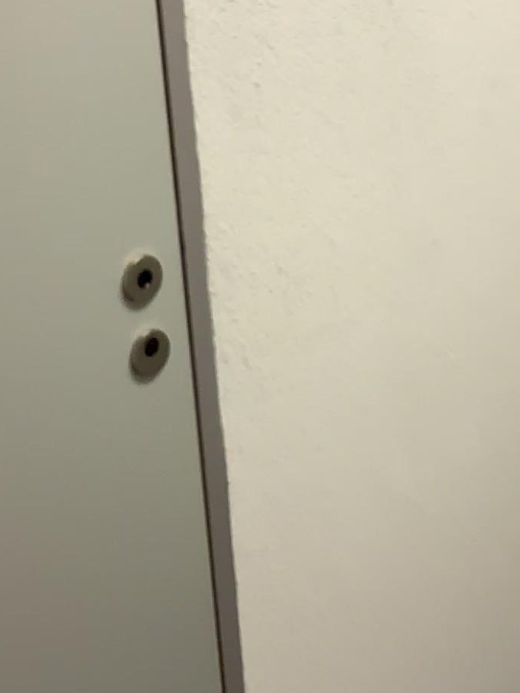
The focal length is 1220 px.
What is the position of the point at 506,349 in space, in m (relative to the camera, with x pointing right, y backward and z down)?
(0.38, -1.87, 0.00)

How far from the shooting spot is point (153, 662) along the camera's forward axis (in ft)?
4.73

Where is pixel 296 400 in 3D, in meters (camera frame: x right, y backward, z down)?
(0.05, -1.53, 0.07)

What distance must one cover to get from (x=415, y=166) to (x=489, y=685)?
3.07ft

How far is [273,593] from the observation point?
5.20 feet

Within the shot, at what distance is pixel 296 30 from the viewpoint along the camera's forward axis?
4.51 ft

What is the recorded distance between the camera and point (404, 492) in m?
1.75

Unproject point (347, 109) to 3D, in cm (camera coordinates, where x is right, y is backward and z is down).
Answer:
(11, -147, -29)

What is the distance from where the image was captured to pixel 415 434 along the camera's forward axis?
1738mm

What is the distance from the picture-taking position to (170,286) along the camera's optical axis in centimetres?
132

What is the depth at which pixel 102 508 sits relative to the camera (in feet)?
4.33

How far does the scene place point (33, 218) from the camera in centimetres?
117

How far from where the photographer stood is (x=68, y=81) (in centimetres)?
116
